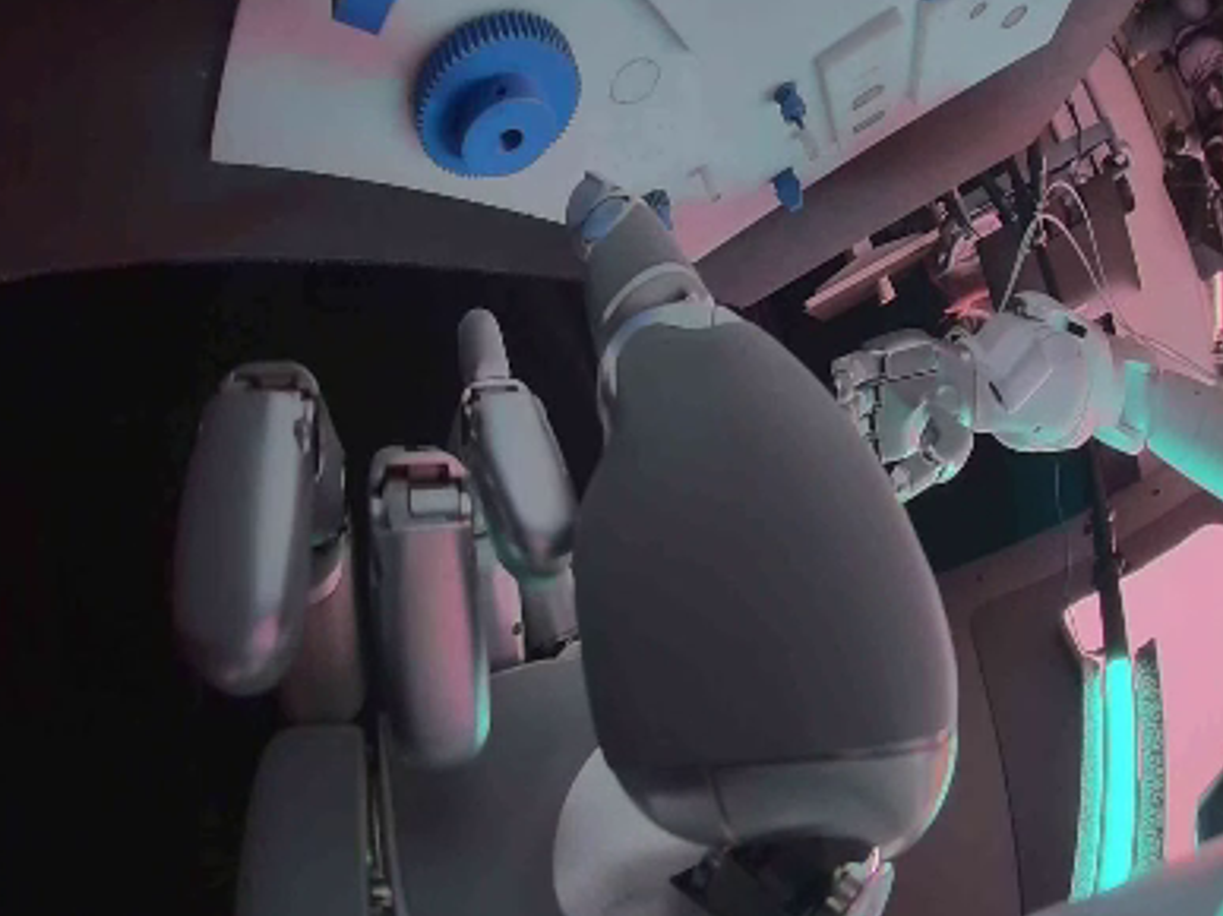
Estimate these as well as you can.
The gear at 497,93 width? Reply in plain English. -> The true width of the gear at 497,93 is 2.3 inches.
Can you tell how far the gear at 497,93 is from the camera? Reply in plain English. -> In this image, the depth of the gear at 497,93 is roughly 4.8 inches.
